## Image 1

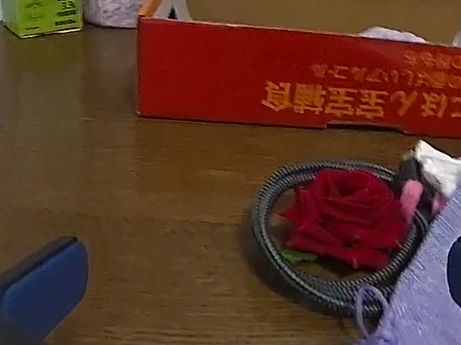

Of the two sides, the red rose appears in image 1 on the right.
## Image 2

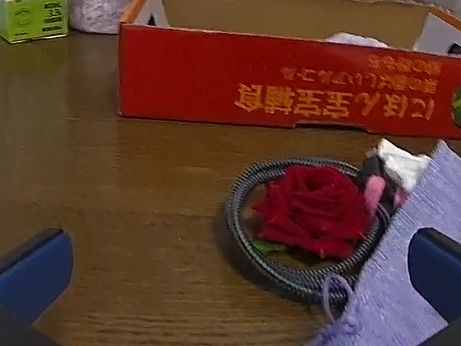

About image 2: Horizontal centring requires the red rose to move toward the left.
